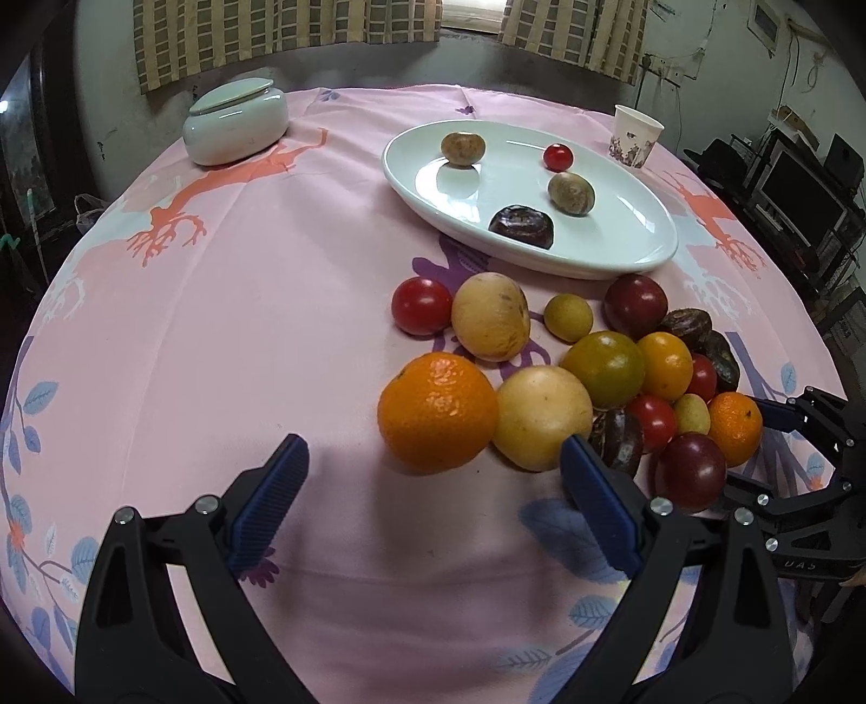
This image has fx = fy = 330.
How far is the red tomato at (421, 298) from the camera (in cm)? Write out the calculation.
Physical size ≈ 2.8 cm
Edges: (418, 335), (424, 278)
Size in pixels = sqrt((424 - 418)^2 + (335 - 278)^2) = 57 px
Depth = focal length * physical size / size in pixels = 330 * 2.8 / 57 = 16.2 cm
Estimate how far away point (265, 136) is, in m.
0.292
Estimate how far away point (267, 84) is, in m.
0.261
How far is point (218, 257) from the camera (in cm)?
19.3
